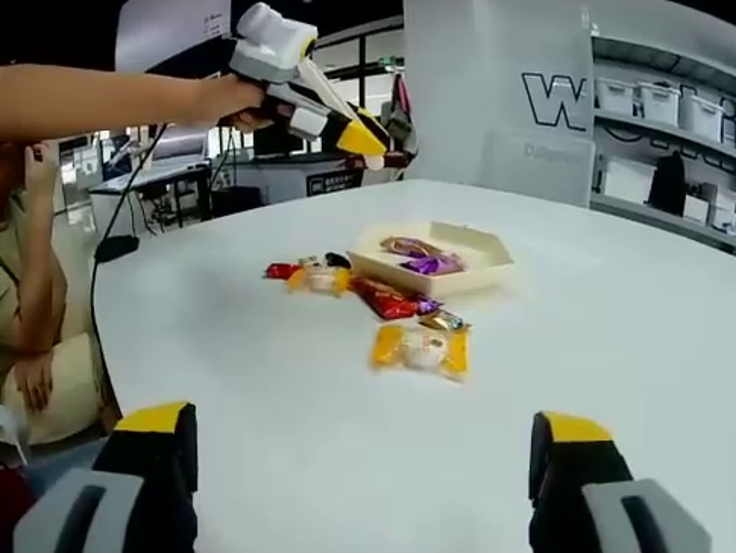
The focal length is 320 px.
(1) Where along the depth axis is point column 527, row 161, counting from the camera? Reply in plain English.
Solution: Roughly 105.8 cm.
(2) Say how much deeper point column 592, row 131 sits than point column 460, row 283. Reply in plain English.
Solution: It's 113.4 cm farther away.
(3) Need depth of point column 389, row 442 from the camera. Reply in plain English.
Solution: Somewhere near 17.4 cm.
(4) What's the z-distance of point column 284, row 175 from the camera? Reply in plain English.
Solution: Depth: 238.2 cm.
